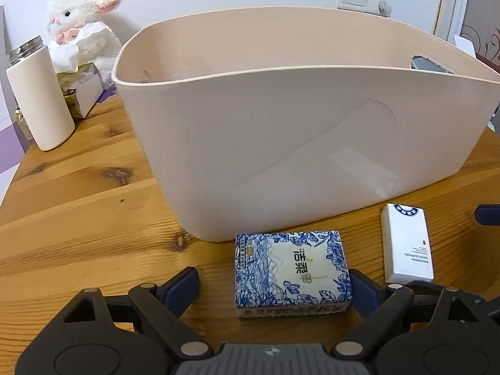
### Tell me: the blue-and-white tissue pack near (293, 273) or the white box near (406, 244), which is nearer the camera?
The blue-and-white tissue pack.

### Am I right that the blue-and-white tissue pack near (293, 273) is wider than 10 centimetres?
No.

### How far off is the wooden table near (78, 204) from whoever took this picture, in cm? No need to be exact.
19 centimetres.

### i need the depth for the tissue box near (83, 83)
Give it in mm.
284 millimetres.

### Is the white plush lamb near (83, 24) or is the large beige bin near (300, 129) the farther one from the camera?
The white plush lamb.

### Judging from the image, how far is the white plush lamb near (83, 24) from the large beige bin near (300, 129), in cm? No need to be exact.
46 centimetres.

